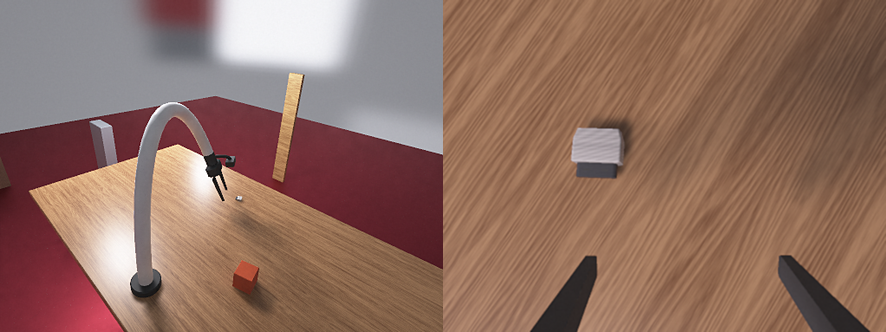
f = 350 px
The scene depth at the plug at x=598, y=152 is 198 mm.
The scene depth at point x=701, y=283 is 194 mm.
The scene depth at point x=880, y=266 is 190 mm.
The scene depth at point x=767, y=99 is 210 mm.
The scene depth at point x=650, y=101 is 214 mm.
The scene depth at point x=641, y=177 is 206 mm.
Between point x=703, y=85 and the plug at x=598, y=152, the distance is 76 mm.
